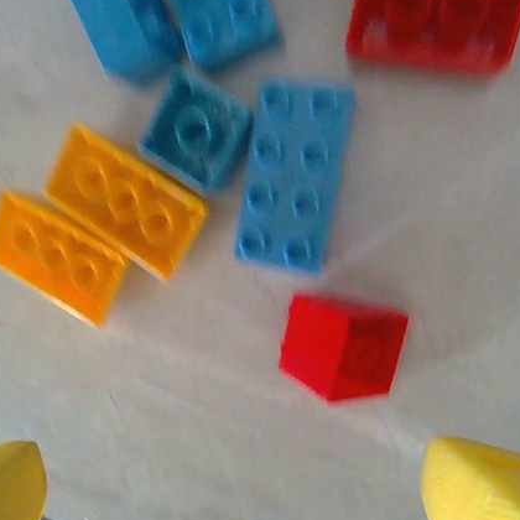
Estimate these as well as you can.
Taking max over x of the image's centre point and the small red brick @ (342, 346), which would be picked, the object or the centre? the object
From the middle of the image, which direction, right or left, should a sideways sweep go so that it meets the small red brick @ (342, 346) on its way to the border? right
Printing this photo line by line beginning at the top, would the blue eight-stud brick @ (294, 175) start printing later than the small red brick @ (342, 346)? no
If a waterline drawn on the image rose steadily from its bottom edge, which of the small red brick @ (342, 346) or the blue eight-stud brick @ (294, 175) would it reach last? the blue eight-stud brick
